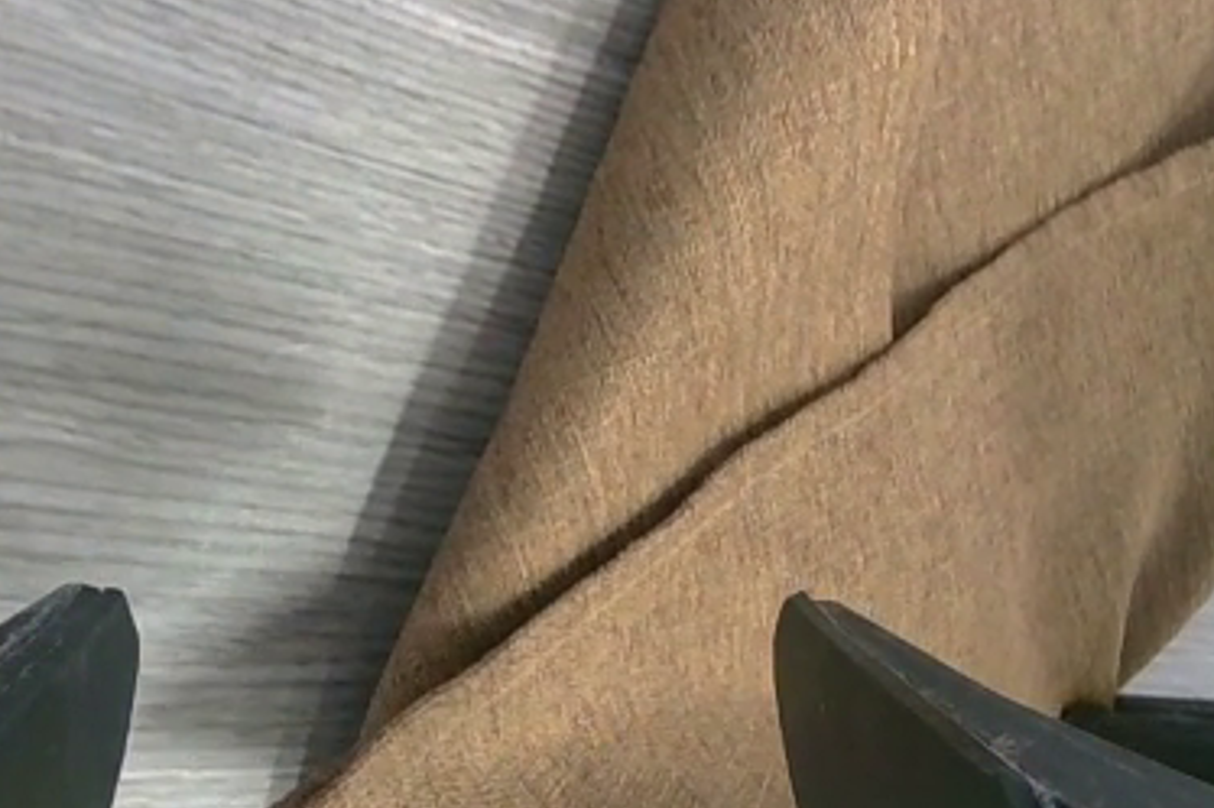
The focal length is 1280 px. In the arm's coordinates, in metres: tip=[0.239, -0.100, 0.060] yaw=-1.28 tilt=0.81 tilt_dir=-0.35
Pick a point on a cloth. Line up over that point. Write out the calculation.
Cloth: pixel (1079, 43)
Where the gripper would land: (277, 516)
Gap right in the image ~ 0.176 m
Gap up in the image ~ 0.073 m
Image right, in the arm's axes = (cos(yaw), sin(yaw)) = (cos(-1.28), sin(-1.28)) = (0.287, -0.958)
Image up, in the arm's axes = (-sin(yaw), cos(yaw)) = (0.958, 0.287)
Move = gap right * image right + gap up * image up = 0.176 * (0.287, -0.958) + 0.073 * (0.958, 0.287) = (0.120, -0.148) m
New position = tip + move = (0.239, -0.100) + (0.120, -0.148) = (0.359, -0.248) m
Length of the move = sqrt(0.120**2 + (-0.148)**2) = 0.191 m
Lined up to begin with (within 0.02 m)? 0.191 >= 0.02, so no
